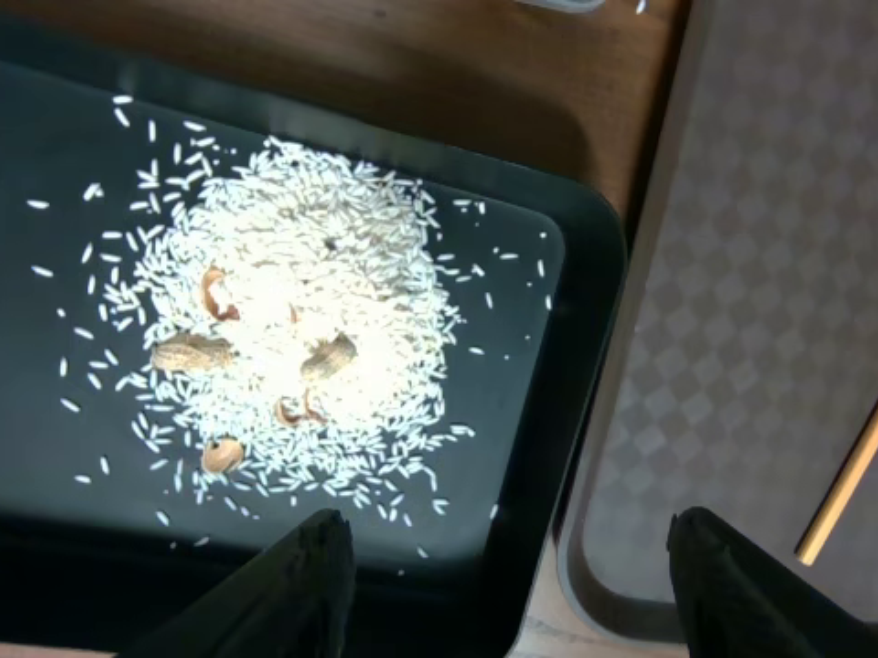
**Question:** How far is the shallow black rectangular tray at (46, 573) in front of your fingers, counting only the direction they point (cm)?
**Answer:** 8.0

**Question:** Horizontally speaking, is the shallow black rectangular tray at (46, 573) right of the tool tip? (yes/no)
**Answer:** no

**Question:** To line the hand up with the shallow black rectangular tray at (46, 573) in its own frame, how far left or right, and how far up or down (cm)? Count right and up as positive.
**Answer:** -16.5, -9.9

